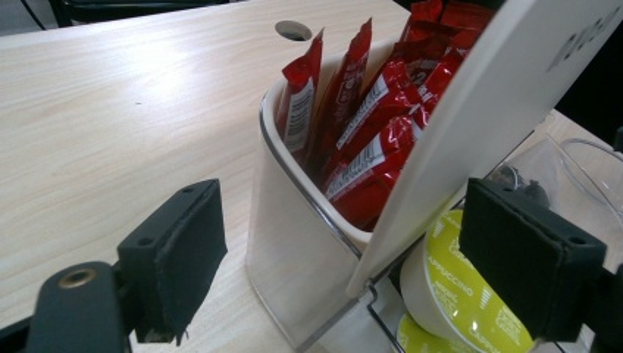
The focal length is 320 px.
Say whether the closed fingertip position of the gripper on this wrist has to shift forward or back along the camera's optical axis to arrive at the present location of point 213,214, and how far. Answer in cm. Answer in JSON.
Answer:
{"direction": "back", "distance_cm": 2.5}

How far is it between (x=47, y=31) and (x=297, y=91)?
345 mm

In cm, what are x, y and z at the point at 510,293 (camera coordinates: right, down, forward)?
(4.5, 2.6, 7.1)

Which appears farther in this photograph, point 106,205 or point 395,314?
point 106,205

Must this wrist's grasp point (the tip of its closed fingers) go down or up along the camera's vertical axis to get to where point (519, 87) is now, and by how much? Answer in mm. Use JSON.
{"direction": "up", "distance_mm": 25}

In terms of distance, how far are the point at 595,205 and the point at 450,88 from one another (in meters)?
0.423

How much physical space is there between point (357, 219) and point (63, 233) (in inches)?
7.75

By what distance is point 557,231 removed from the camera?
6.1 cm

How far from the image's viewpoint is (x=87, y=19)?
797 mm

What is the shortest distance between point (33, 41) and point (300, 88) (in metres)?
0.336

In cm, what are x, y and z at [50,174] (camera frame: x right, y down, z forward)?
(-18.4, -0.2, 22.3)

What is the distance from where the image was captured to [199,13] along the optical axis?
1.271 feet

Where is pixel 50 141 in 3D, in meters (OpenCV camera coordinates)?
(-0.196, -0.026, 0.238)

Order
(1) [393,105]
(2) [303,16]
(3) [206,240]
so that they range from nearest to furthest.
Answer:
(3) [206,240] → (1) [393,105] → (2) [303,16]

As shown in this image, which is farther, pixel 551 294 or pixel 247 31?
pixel 247 31

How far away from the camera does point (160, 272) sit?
0.062m

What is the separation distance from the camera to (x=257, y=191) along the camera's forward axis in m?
0.144

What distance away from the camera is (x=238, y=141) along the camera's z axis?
0.280 m

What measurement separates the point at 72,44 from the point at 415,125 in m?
0.347

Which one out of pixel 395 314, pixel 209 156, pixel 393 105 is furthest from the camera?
pixel 209 156

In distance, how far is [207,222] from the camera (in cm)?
8.5

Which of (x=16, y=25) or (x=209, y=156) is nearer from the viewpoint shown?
(x=209, y=156)

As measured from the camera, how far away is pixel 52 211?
0.208 m

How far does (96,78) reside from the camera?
286mm

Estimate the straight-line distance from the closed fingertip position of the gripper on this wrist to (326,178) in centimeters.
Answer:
3.0

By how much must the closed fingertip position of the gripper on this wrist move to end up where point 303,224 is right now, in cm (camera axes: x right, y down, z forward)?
(-1.2, 0.9, -0.5)

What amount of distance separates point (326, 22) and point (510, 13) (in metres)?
0.448
